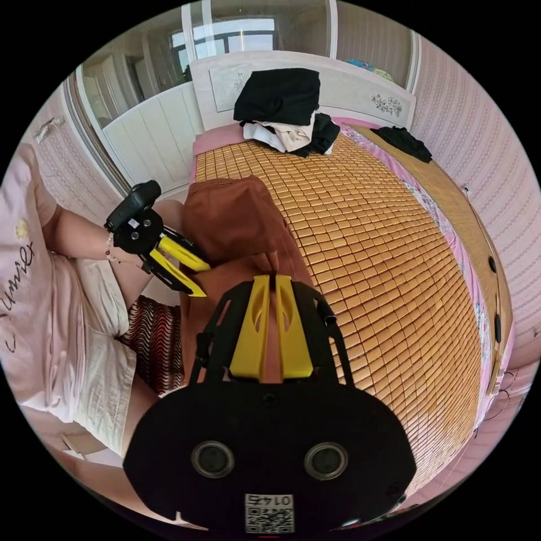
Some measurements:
The distance between the lens and pixel (x=360, y=269) is 33.3 centimetres.
Out of pixel (x=164, y=317) and pixel (x=145, y=341), closest to the camera is pixel (x=145, y=341).
From the viewpoint of this photo, pixel (x=318, y=284) is 32.3 centimetres away.
